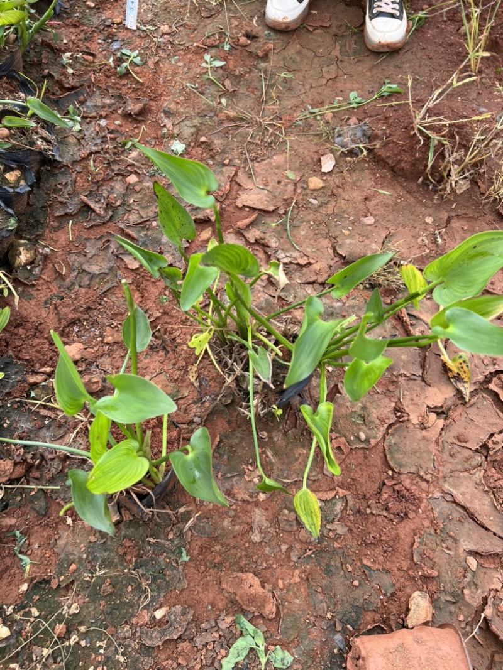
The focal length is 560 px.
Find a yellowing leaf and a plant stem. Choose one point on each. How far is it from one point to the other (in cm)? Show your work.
Yellowing leaf: pixel (309, 510), depth ≈ 74.0 cm
Plant stem: pixel (132, 346), depth ≈ 75.9 cm
Difference across the image ≈ 31.9 cm
Depth difference = 75.9 - 74.0 = 1.9 cm
Total distance = √(difference across the image² + depth difference²) = √(31.9² + 1.9²) = 32.0 cm
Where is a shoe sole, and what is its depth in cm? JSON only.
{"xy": [288, 22], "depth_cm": 137.4}
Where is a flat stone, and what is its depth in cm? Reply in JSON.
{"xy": [250, 593], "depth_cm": 83.4}
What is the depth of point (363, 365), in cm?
67.4
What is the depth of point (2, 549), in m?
0.839
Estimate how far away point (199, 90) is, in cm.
130.7
